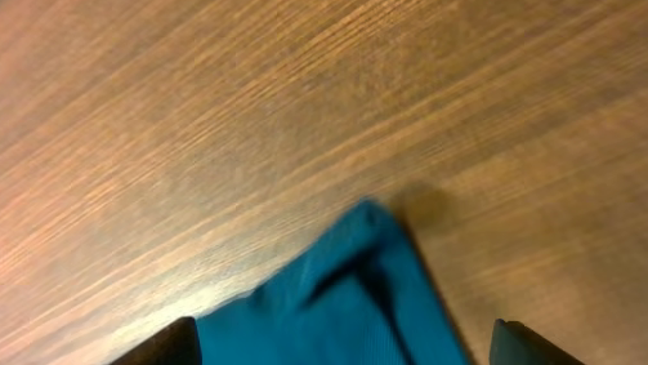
**Question:** Please report the left/right offset of the deep-blue garment near (331,346) from the gripper. Give it in m.
**Answer:** Left 0.008 m.

**Question:** Is moving up or moving down in the wrist cam view what aims the gripper at the deep-blue garment near (331,346)?
**Answer:** Down.

**Question:** How far in the gripper's pointing direction does the deep-blue garment near (331,346) lie beyond the fingertips? Give it in m.
**Answer:** Roughly 0.034 m.

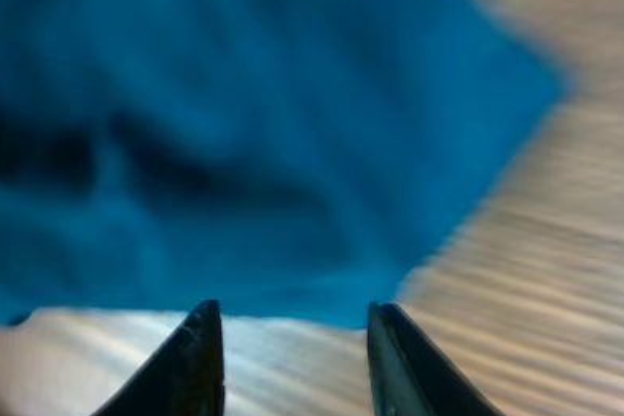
**Question:** Please report the left/right offset of the deep-blue garment near (201,99) from the gripper. Give it in m.
**Answer:** Left 0.038 m.

**Question:** How far in the gripper's pointing direction does the deep-blue garment near (201,99) lie beyond the fingertips? Give it in m.
**Answer:** Roughly 0.098 m.

